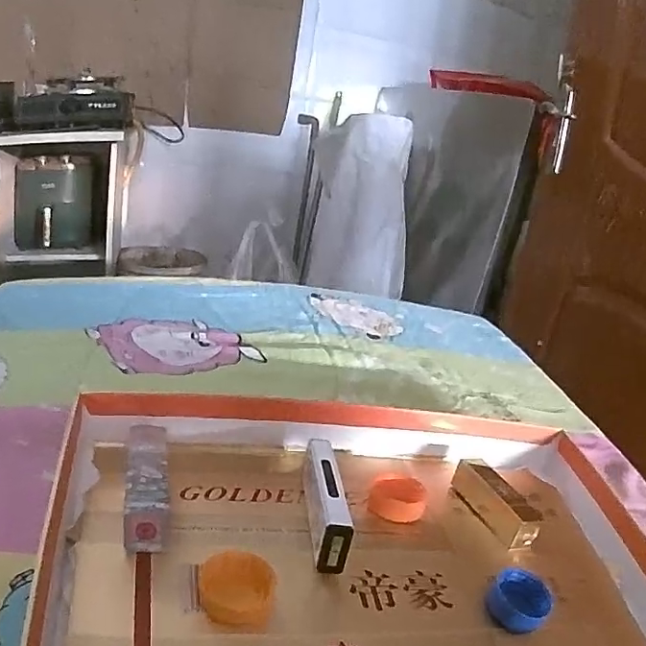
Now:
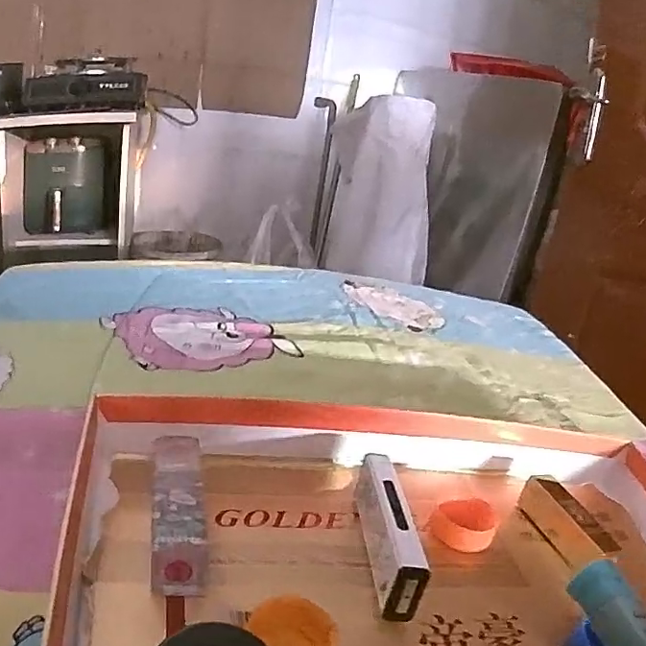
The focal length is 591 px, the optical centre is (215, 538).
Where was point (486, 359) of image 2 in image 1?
[439, 363]
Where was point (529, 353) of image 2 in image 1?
[483, 357]
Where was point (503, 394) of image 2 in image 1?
[451, 392]
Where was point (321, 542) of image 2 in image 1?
[270, 513]
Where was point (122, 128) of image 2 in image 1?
[110, 146]
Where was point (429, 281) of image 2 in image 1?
[403, 291]
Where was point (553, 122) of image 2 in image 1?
[525, 136]
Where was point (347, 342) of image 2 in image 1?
[308, 348]
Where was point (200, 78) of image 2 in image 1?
[186, 95]
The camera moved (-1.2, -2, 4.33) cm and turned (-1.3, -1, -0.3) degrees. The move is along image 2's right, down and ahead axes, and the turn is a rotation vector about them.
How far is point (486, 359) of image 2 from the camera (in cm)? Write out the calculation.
Same point in image 1: (439, 363)
Lens distortion: too large to triangulate
Estimated depth ≈ 41.3 cm
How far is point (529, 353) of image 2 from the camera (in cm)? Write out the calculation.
Same point in image 1: (483, 357)
Lens distortion: too large to triangulate
Estimated depth ≈ 44.5 cm
